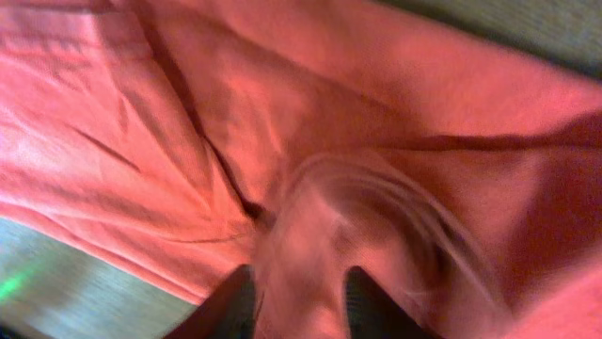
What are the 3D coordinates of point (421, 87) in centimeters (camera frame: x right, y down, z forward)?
(4.5, -3.0, 11.0)

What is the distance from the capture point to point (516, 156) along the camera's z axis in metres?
0.11

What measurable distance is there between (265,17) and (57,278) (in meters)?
0.24

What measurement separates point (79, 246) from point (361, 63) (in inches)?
7.76

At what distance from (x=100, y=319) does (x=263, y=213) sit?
0.19 meters

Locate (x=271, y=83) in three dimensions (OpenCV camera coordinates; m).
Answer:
(-0.011, -0.035, 0.124)

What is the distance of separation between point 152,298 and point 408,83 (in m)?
0.21

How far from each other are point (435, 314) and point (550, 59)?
108mm

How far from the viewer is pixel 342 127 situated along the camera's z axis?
0.398ft

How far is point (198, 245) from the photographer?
157 mm

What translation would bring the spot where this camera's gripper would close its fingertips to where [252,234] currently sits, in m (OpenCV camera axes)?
(-0.022, -0.003, 0.054)

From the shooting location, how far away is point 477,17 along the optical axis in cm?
10.3

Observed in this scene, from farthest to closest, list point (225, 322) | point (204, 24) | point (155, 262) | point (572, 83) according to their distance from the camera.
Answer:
point (155, 262) > point (204, 24) > point (572, 83) > point (225, 322)

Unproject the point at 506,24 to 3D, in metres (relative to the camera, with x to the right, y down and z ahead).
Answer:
(0.070, -0.049, 0.101)

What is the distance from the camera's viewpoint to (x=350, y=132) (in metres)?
0.12

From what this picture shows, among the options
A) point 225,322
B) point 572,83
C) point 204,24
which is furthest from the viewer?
point 204,24

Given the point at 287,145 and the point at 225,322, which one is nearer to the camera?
the point at 225,322

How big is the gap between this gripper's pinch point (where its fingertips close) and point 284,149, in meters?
0.06

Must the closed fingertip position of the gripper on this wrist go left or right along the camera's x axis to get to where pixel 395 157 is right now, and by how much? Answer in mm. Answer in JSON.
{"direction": "right", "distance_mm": 38}

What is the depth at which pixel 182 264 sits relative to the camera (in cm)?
17.3

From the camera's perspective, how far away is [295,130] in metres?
0.13

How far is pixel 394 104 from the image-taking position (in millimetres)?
115

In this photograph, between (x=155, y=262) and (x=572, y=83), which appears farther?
(x=155, y=262)

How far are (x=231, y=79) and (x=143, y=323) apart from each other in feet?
0.64

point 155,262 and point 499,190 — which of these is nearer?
point 499,190

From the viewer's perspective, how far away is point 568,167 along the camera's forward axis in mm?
104

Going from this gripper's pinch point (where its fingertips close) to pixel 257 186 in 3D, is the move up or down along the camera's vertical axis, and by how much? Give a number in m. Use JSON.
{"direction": "up", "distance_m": 0.027}
